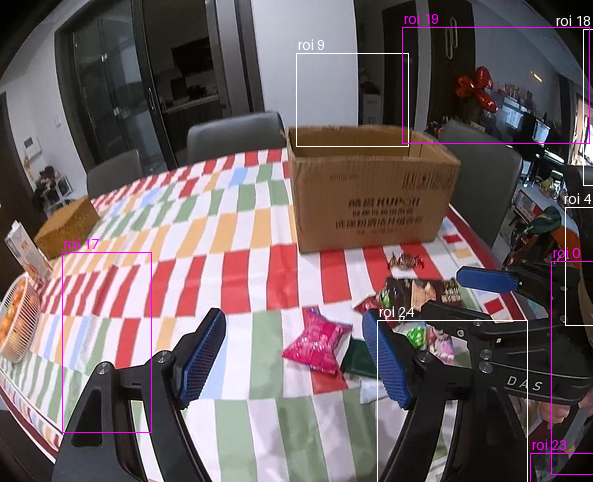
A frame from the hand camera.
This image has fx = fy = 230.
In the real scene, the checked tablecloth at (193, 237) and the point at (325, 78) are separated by 1.282 m, point to point.
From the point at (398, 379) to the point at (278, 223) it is 0.356 m.
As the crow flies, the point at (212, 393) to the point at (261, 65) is 1.468 m.
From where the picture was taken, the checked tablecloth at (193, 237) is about 0.396 m away.
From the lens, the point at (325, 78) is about 1.072 m away.
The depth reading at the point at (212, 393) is 0.206 m.
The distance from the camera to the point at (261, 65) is 0.985 m.
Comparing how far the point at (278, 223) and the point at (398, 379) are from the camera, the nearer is the point at (398, 379).
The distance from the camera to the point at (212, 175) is 0.581 m.
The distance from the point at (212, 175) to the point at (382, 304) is 0.541 m.
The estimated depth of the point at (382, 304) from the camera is 0.253 m.
